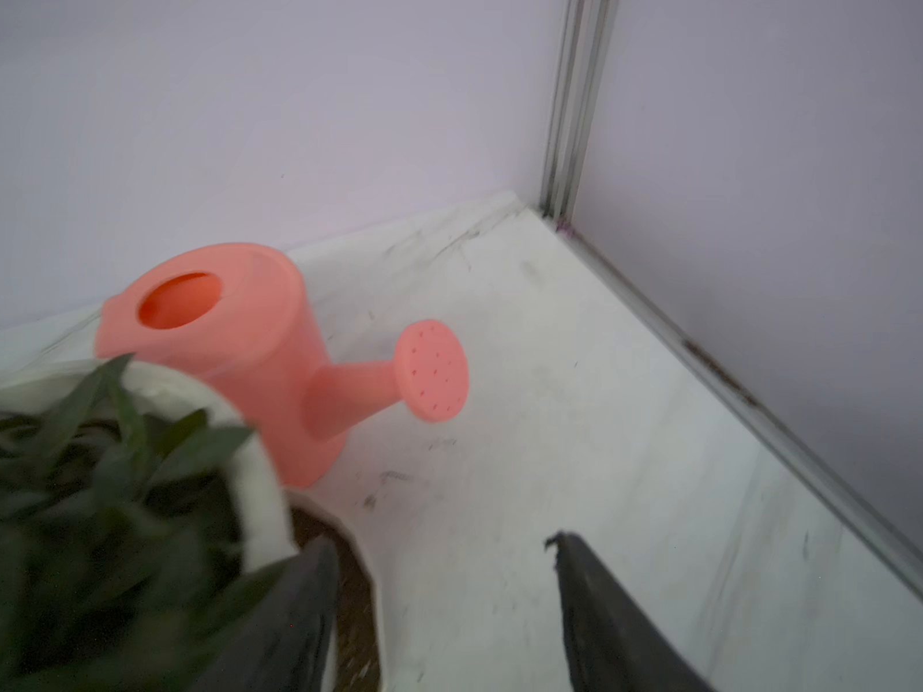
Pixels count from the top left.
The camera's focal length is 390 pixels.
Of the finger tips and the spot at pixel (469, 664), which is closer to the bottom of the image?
the spot at pixel (469, 664)

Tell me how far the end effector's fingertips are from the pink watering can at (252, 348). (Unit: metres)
0.121

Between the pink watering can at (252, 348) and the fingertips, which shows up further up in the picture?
the pink watering can at (252, 348)

